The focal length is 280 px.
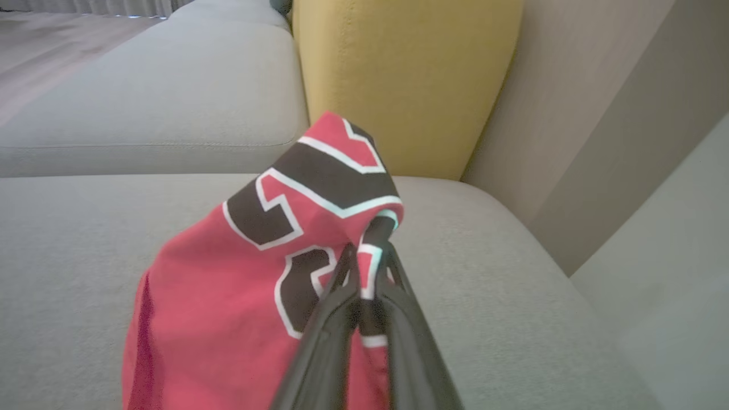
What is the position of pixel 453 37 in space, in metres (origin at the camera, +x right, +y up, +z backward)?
(0.129, 0.277, -0.400)

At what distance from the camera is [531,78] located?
44.5 centimetres

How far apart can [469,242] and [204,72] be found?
72.1cm

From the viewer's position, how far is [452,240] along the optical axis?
1.130ft

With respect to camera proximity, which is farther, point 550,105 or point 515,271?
point 550,105

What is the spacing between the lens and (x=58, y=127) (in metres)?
0.452

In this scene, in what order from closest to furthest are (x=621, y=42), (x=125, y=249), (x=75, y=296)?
(x=75, y=296) < (x=125, y=249) < (x=621, y=42)

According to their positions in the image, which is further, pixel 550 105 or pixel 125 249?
pixel 550 105

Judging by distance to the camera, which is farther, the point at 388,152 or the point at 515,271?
the point at 388,152

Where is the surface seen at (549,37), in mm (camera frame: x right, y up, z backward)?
(277, 287, -408)

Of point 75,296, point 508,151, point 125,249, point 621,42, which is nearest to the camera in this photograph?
point 75,296

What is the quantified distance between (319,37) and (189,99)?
0.288 meters

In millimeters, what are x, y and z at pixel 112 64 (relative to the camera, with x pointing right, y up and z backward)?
(-605, 394, -640)

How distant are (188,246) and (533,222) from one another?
0.501m

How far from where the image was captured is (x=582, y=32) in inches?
14.26

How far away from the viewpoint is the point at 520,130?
1.549 ft

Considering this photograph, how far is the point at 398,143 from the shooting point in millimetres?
501

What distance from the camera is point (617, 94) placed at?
1.089 ft

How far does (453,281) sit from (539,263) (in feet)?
0.437

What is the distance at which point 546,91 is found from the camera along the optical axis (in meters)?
0.420

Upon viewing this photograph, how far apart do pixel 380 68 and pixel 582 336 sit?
418 mm

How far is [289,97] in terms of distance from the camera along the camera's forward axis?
683 millimetres

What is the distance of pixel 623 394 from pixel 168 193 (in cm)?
50.2
